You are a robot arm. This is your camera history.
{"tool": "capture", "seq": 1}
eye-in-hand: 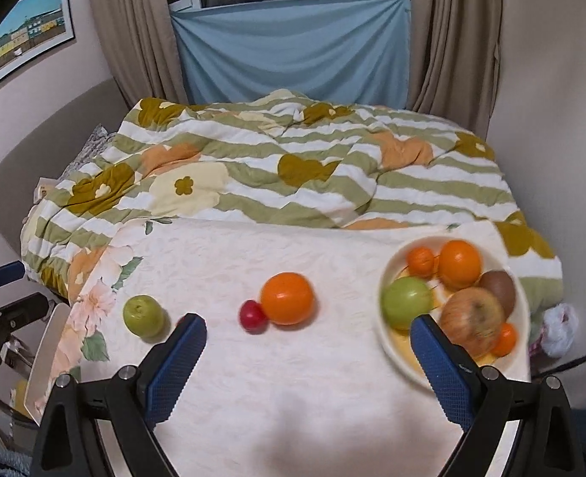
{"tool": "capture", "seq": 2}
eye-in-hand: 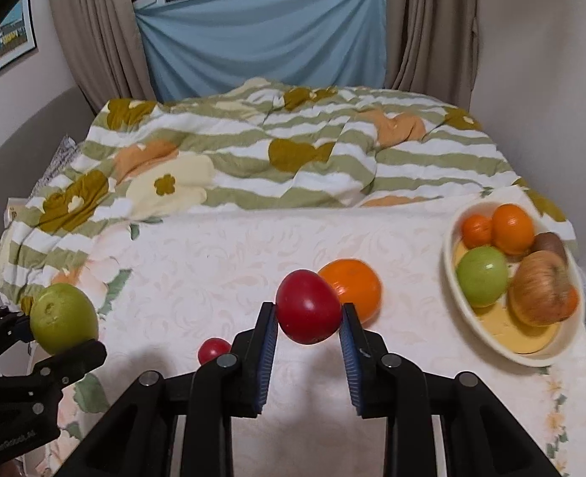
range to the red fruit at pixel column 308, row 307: 10.5cm.
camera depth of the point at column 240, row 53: 112.5cm.
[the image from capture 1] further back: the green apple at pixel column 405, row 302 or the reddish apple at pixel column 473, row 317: The green apple.
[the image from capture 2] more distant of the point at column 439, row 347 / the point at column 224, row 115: The point at column 224, row 115.
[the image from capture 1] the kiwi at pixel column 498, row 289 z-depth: 22.1cm.
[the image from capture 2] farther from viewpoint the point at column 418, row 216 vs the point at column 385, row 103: The point at column 385, row 103.
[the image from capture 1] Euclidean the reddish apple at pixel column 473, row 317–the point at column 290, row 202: 48.2cm.
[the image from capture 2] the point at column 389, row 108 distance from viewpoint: 85.9cm.
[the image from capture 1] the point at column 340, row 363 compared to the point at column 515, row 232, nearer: The point at column 340, row 363.
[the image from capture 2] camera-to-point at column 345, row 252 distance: 26.0cm.
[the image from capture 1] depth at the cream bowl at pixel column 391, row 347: 21.4cm.
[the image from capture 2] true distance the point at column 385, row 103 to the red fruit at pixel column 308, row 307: 105.0cm.
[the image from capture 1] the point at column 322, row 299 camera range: 29.4cm.
